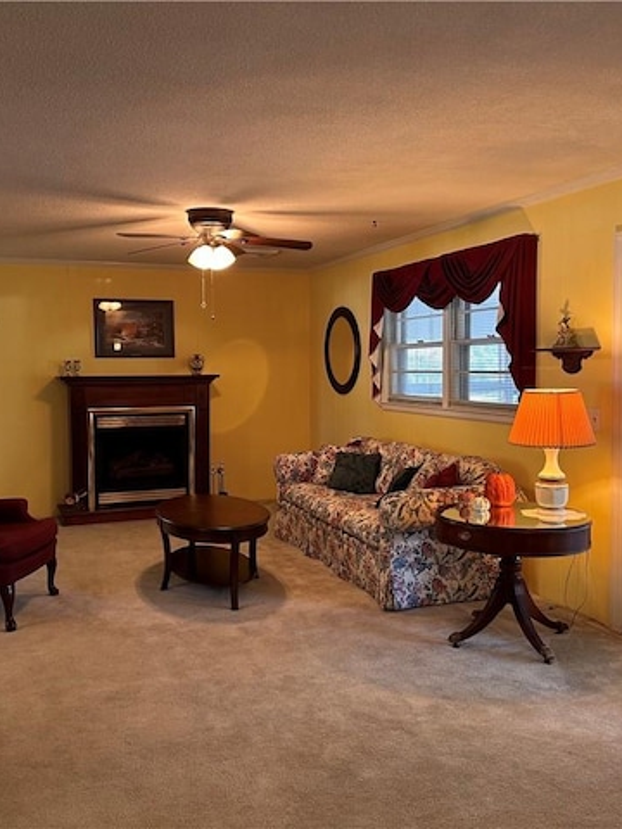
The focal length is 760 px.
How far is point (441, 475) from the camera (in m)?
4.63
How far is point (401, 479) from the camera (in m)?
5.22
